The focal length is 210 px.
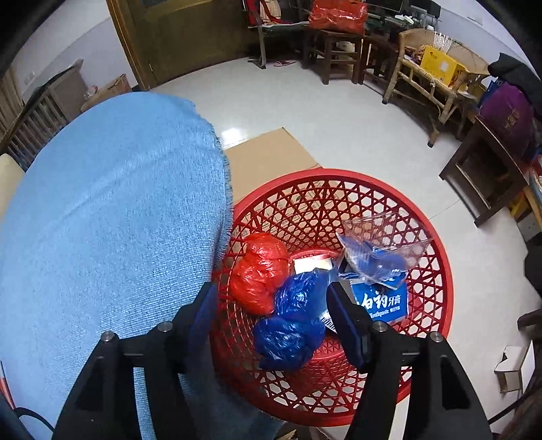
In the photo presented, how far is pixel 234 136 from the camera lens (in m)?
1.077

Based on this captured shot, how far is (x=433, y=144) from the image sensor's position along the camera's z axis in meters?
0.981

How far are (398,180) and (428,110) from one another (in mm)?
811

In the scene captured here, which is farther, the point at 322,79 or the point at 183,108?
the point at 322,79

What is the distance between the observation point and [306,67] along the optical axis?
4.858 ft

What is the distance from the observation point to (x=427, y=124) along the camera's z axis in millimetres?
1101

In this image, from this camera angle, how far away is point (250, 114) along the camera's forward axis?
1165mm

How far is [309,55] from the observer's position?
1415 mm

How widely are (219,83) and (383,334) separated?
77.72 inches

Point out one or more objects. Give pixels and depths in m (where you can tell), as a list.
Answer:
- blue toothpaste box [380, 301]
- knotted bag [258, 272]
- blue cloth [112, 216]: 0.161 m
- basket [437, 267]
- small white-and-red carton [312, 263]
- clear plastic wrapper [382, 244]

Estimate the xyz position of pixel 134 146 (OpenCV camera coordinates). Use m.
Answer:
(-0.168, -0.106, 0.205)

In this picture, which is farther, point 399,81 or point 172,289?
point 399,81

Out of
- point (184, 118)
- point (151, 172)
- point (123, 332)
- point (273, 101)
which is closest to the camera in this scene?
point (123, 332)

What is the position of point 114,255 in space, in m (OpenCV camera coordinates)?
(-0.134, 0.021, 0.143)

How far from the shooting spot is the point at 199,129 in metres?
0.202

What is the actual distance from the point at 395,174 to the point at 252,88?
1.206 m

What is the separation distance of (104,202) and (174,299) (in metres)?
0.143

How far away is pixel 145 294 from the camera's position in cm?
12.7
